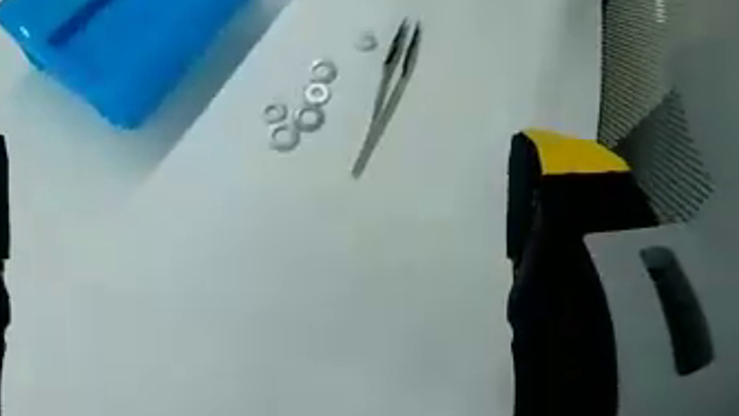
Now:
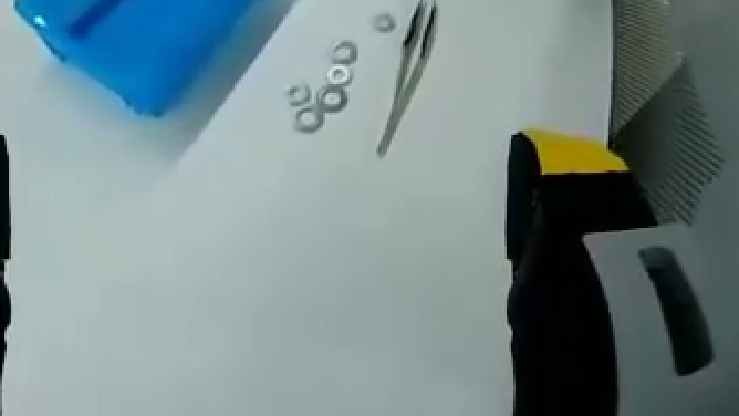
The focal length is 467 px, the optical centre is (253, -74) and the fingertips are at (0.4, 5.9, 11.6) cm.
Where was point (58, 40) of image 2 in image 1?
[37, 50]
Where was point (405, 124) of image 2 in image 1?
[383, 145]
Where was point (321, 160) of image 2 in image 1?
[298, 178]
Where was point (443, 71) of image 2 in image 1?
[425, 92]
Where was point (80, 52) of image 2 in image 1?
[58, 62]
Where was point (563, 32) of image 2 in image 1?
[550, 55]
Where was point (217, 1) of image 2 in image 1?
[197, 14]
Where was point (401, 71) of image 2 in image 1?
[381, 91]
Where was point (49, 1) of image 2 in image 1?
[29, 9]
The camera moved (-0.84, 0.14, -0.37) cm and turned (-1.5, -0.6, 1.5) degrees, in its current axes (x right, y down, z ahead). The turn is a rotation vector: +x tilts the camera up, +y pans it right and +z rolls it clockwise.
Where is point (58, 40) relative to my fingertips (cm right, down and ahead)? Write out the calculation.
Same point in image 1: (37, 50)
Lens distortion: too large to triangulate
Depth ≈ 25.5 cm
Right of the camera ≈ -11.6 cm
Down from the camera ≈ 6.8 cm
From the fingertips = (right, down, depth) − fingertips = (-11.6, 6.8, 25.5) − (0.4, 5.9, 11.6) = (-12.0, 0.9, 13.9) cm
Is that point where the fingertips would close? no
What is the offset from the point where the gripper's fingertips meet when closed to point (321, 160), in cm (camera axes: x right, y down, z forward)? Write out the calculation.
Same point in image 1: (298, 178)
Lens distortion: too large to triangulate
Depth ≈ 23.3 cm
Right of the camera ≈ 3.8 cm
Down from the camera ≈ 12.9 cm
From the fingertips = (right, down, depth) − fingertips = (3.8, 12.9, 23.3) − (0.4, 5.9, 11.6) = (3.4, 7.0, 11.7) cm
Is that point where the fingertips would close? no
